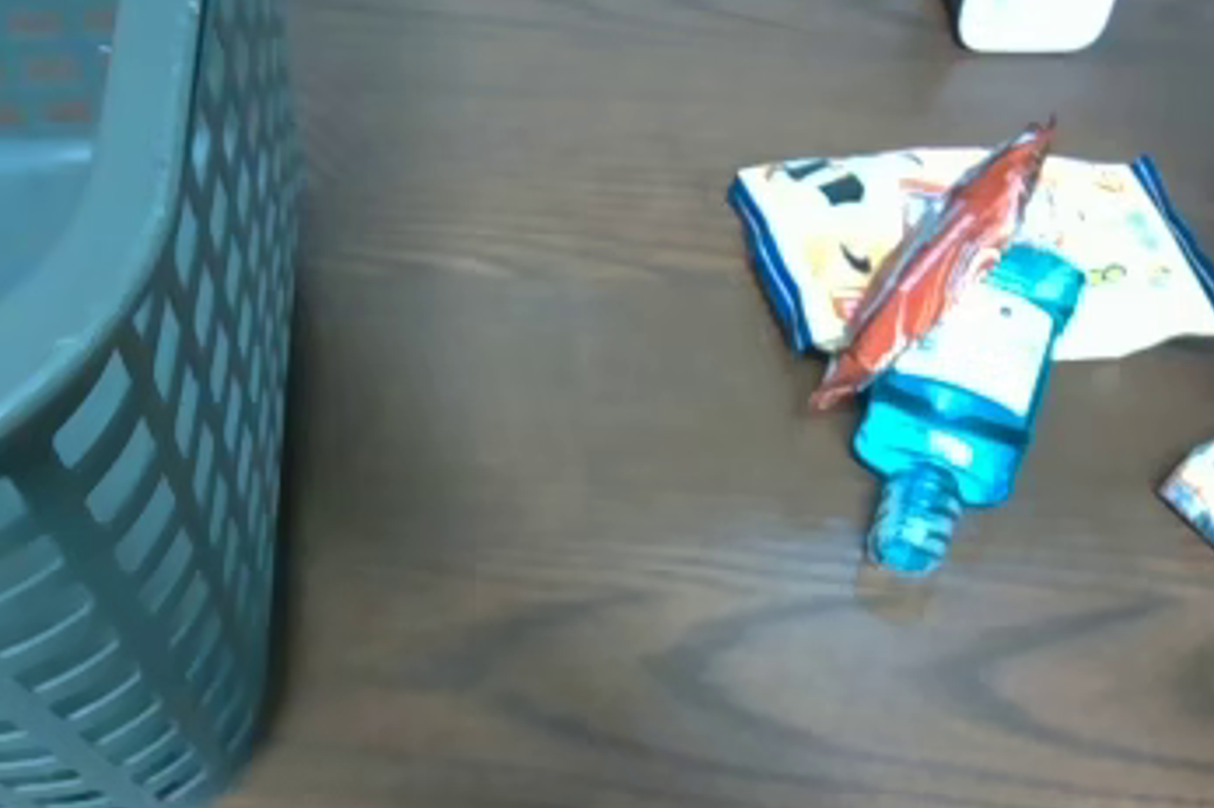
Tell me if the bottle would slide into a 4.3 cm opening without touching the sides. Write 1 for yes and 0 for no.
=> 0
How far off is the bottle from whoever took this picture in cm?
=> Roughly 47.2 cm.
